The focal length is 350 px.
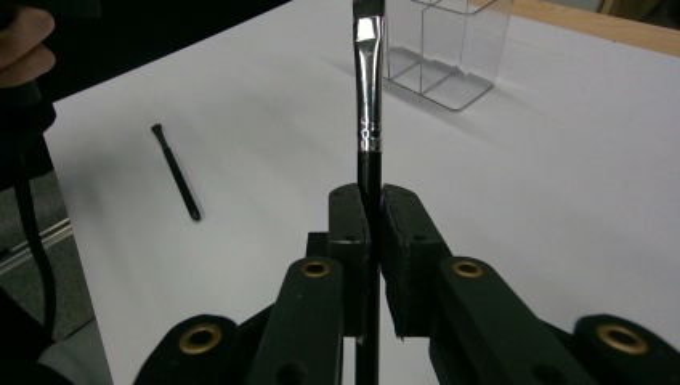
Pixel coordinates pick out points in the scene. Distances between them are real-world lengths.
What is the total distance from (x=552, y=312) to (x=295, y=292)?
18.4 cm

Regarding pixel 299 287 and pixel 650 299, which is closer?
pixel 299 287

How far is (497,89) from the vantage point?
32.3 centimetres

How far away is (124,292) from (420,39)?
11.64 inches

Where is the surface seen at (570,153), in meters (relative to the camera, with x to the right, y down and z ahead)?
(0.175, -0.030, 0.260)

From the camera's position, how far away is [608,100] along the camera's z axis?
292 mm

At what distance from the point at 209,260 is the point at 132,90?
0.960 feet

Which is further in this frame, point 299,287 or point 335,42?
point 335,42

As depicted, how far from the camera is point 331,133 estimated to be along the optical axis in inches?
12.34

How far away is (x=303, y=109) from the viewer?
0.34 m

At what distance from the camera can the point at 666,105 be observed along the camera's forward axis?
0.28m

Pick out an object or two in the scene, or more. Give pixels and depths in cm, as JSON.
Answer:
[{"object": "brush", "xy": [368, 103], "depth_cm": 9.0}]

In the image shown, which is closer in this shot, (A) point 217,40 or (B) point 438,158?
(B) point 438,158

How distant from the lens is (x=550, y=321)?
0.19 metres

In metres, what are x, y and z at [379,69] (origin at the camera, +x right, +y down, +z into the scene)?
(0.011, -0.032, 0.091)

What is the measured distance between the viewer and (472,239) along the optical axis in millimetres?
225

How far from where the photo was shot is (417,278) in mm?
75

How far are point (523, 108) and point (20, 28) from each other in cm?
35.8
